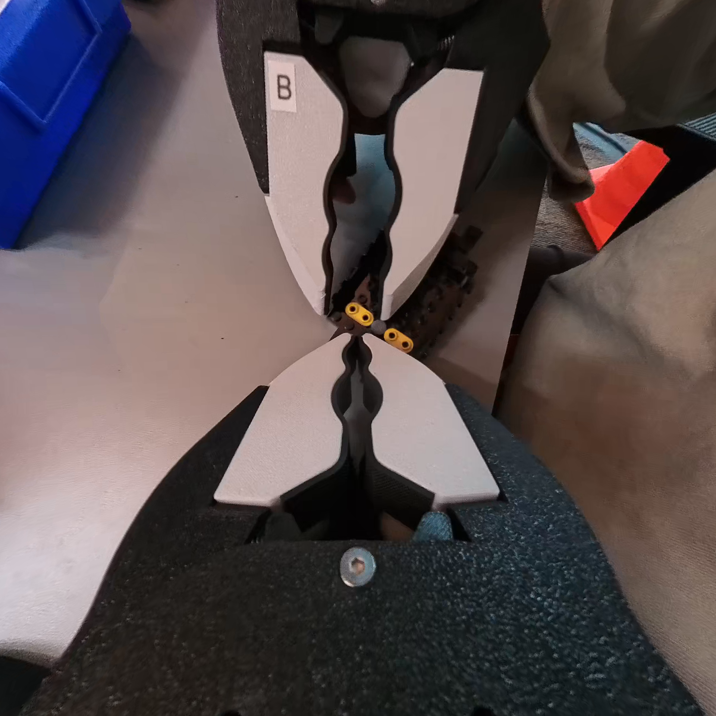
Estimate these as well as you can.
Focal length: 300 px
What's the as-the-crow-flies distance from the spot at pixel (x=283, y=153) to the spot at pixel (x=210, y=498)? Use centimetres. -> Estimated: 11.1 centimetres.
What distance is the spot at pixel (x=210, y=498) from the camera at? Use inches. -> 2.5 inches from the camera.
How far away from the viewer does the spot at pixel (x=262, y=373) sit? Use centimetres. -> About 15.0 centimetres.
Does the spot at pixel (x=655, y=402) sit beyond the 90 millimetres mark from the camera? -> Yes.
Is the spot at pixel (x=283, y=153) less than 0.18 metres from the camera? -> Yes.
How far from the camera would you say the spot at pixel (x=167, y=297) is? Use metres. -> About 0.160 metres from the camera.
